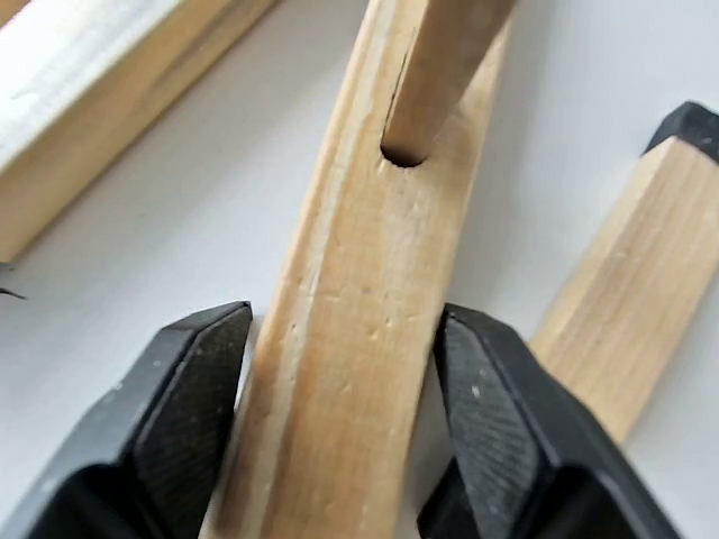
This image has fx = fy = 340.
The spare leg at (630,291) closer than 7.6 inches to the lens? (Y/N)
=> Y
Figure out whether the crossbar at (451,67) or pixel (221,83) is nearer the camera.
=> the crossbar at (451,67)
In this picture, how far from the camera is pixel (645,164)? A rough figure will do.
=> 4 inches
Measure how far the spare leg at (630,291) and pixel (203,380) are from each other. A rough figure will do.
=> 4 inches
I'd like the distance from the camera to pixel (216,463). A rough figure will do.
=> 3 inches
